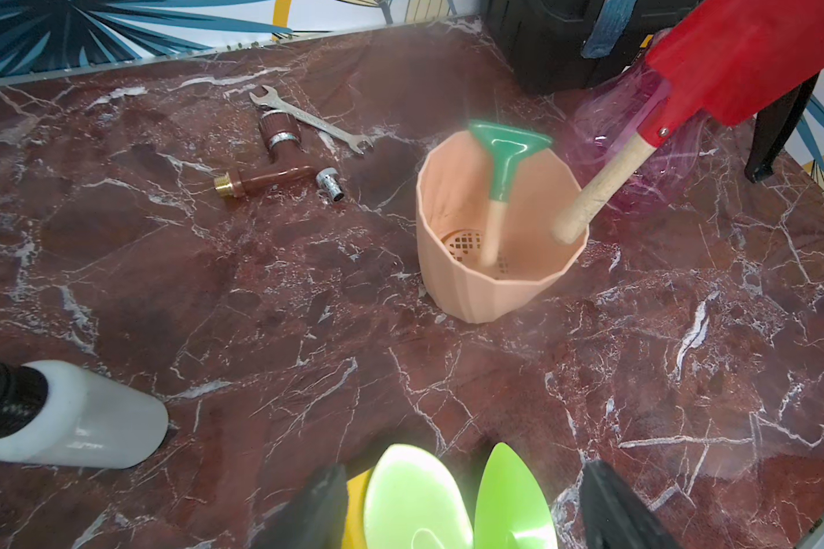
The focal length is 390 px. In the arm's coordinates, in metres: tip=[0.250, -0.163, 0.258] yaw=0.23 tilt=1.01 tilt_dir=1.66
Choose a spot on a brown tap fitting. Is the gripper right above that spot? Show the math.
Brown tap fitting: at (267, 177)
Going straight down, the gripper lands at: (393, 492)
Gap right in the picture ≈ -0.147 m
Gap up in the picture ≈ 0.255 m
Picture right, in the arm's axes = (cos(yaw), sin(yaw)) = (cos(0.23), sin(0.23)) = (0.974, 0.228)
Picture up, in the arm's axes = (-sin(yaw), cos(yaw)) = (-0.228, 0.974)
Move = gap right * picture right + gap up * picture up = -0.147 * (0.974, 0.228) + 0.255 * (-0.228, 0.974) = (-0.201, 0.215) m
New position = tip + move = (0.250, -0.163) + (-0.201, 0.215) = (0.049, 0.052) m
Length of the move = sqrt((-0.201)^2 + 0.215^2) = 0.294 m
Lined up (within 0.02 m)? 0.294 >= 0.02, so no
